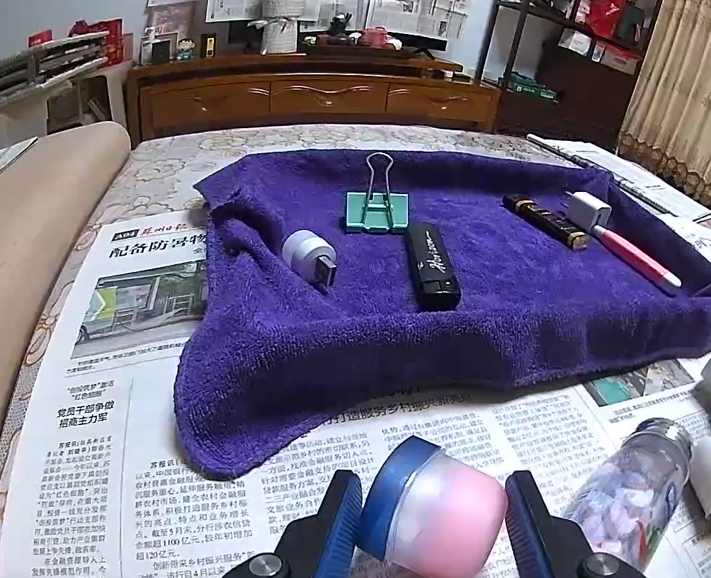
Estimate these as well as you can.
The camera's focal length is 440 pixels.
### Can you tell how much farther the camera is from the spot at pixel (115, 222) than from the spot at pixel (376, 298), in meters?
0.077

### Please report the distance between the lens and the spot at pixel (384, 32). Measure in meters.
1.871

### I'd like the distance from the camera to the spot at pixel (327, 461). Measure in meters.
0.151

